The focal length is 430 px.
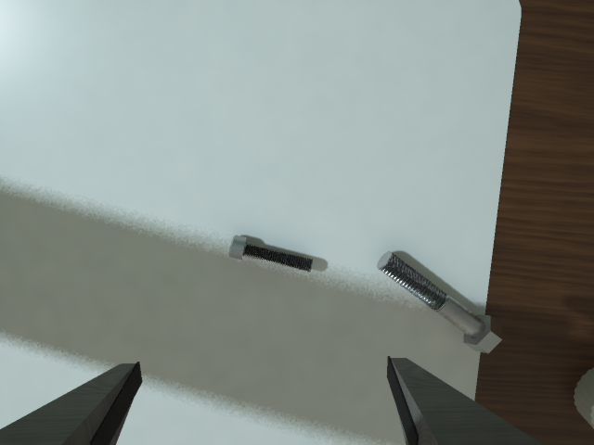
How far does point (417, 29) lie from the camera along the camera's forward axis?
207 mm

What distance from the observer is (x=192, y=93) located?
0.708ft

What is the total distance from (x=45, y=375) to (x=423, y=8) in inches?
11.66

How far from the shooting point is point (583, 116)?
21.9cm

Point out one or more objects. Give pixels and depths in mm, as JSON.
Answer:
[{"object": "bolt", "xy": [268, 254], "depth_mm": 229}]

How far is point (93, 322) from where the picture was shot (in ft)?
0.82

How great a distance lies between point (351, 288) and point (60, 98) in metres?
0.18

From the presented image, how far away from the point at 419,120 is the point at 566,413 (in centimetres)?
20.8

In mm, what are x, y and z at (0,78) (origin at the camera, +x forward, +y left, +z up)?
(214, 149, 73)

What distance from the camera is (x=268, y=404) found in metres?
0.27

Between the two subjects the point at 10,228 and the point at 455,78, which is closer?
the point at 455,78

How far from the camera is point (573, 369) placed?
0.26 meters

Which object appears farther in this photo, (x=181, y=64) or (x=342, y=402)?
(x=342, y=402)

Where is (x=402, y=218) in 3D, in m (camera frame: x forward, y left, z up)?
(0.233, -0.058, 0.002)

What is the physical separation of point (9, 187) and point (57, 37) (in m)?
0.08

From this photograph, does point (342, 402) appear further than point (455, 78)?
Yes

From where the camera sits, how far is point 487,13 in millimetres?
205

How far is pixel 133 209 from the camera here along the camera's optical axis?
0.23 metres
